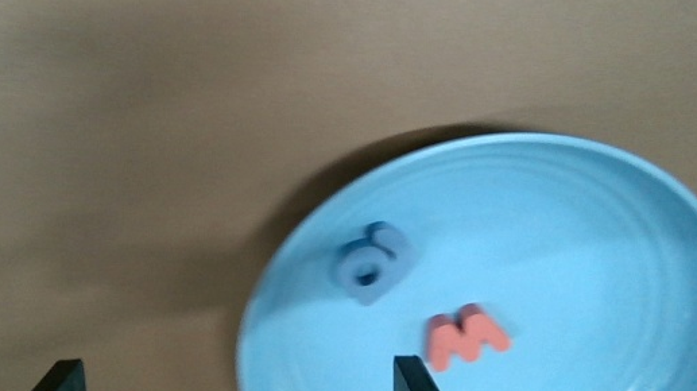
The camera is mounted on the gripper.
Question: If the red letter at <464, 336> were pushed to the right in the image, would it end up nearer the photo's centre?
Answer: no

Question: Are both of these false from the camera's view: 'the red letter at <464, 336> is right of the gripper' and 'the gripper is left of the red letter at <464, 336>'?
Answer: no

